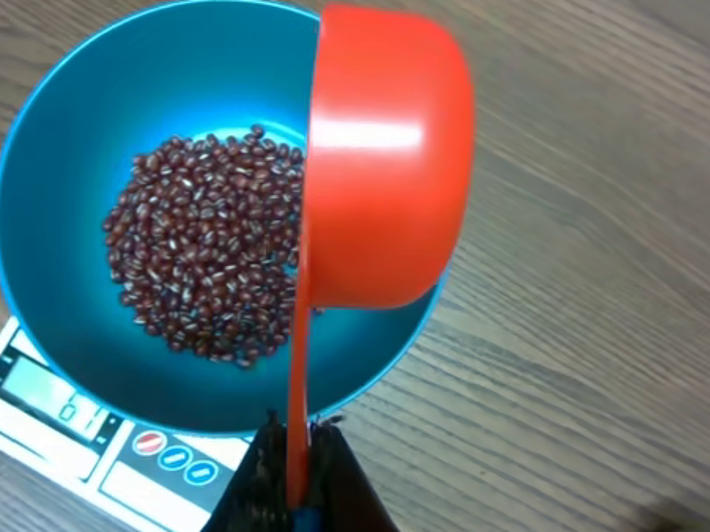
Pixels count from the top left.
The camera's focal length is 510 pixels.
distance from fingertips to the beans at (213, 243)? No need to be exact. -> 6 in
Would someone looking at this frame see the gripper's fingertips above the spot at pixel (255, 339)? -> no
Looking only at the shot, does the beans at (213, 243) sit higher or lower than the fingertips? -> higher
